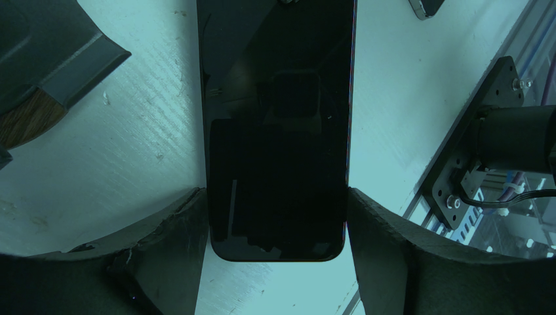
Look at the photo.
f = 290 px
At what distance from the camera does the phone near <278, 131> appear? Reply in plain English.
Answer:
Depth: 14.2 cm.
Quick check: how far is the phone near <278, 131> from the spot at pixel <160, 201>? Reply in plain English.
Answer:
approx 7.0 cm
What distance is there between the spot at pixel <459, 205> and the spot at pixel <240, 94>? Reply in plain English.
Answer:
About 24.5 cm, straight-line.
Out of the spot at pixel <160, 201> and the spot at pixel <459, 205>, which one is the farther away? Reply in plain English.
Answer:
The spot at pixel <459, 205>, by depth.
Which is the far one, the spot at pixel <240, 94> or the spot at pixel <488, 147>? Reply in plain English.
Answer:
The farther one is the spot at pixel <488, 147>.
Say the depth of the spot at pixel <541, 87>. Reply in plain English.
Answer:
Depth: 37.8 cm.
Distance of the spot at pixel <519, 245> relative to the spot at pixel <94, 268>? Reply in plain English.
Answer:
51.0 cm or so.
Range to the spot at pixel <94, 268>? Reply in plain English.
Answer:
I'd estimate 5.7 cm.
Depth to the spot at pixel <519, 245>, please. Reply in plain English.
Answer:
I'd say 39.4 cm.
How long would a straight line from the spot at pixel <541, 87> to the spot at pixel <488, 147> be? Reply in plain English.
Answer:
It comes to 20.7 cm.
